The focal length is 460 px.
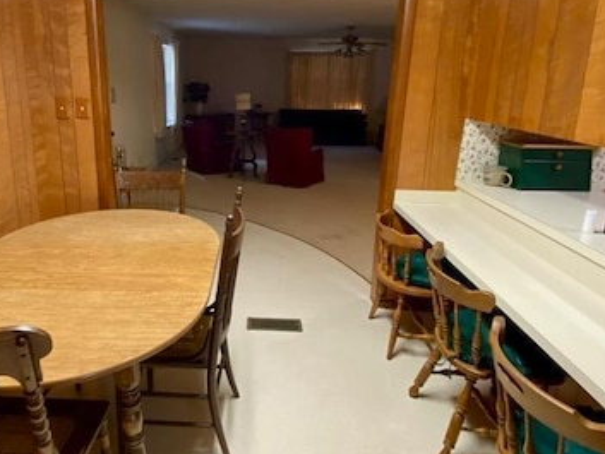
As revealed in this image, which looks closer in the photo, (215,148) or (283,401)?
(283,401)

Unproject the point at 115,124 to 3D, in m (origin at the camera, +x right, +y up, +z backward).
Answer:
(-1.99, 1.10, -4.58)

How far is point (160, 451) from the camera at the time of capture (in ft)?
6.04

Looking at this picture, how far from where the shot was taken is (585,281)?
1912 millimetres

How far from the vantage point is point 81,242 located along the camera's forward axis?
1842mm

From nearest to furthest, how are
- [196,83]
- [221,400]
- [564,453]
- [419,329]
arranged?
[564,453] < [221,400] < [419,329] < [196,83]

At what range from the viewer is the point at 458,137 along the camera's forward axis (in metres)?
2.77

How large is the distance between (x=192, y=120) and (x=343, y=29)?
9.73 feet

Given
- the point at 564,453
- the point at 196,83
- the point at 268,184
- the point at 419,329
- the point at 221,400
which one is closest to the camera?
the point at 564,453

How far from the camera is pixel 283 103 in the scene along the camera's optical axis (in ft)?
31.1

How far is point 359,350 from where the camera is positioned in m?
2.62

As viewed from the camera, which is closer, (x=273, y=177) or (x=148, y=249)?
(x=148, y=249)

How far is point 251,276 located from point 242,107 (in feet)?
19.2

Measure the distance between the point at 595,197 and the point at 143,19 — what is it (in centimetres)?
530

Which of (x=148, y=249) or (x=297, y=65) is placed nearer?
(x=148, y=249)

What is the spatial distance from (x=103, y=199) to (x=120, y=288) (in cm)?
139

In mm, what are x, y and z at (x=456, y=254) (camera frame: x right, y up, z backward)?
(648, -104, -2161)

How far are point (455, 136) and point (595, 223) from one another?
910 millimetres

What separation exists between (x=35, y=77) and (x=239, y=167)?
4.59 m

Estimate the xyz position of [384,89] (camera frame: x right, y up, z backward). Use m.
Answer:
(1.64, 2.90, -9.76)

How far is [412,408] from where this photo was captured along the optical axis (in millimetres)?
2234

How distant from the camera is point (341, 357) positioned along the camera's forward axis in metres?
2.54

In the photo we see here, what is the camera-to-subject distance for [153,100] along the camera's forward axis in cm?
615
